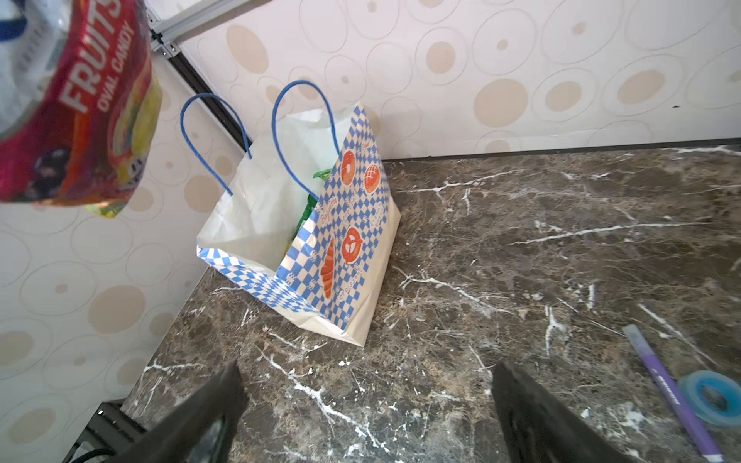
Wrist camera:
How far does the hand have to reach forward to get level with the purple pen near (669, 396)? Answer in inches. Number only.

5.2

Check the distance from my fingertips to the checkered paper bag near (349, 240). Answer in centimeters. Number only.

30.0

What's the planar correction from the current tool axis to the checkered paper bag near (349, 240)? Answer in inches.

left: 1.3, down: 4.0

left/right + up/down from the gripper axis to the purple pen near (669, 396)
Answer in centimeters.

right: 35.3, down: 21.3

